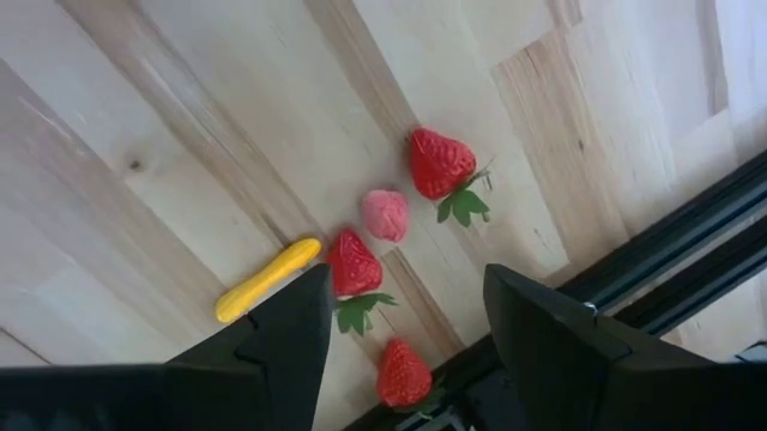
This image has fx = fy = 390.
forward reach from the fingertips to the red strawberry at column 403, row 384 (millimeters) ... 82
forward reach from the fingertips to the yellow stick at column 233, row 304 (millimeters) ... 76
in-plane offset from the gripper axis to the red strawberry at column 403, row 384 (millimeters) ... right by 1, down by 117
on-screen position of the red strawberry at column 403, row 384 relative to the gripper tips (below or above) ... below
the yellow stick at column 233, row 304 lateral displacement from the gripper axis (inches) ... left by 3
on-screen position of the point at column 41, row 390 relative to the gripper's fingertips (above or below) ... below
